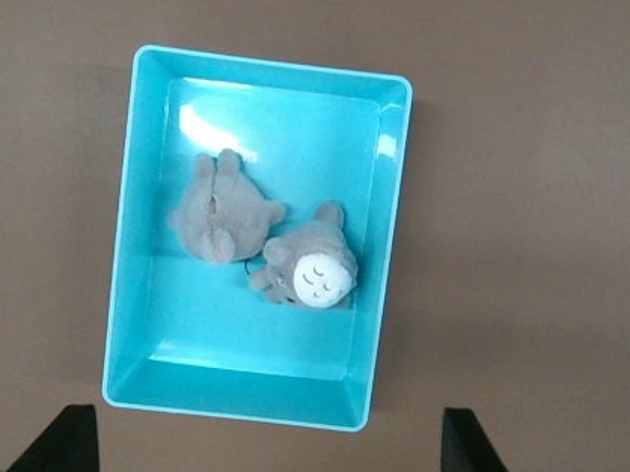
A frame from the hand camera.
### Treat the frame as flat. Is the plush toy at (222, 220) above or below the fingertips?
above

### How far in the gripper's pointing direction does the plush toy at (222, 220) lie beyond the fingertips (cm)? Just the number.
38

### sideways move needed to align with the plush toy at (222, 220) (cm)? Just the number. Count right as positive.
-7

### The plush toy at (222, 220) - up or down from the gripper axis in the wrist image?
up

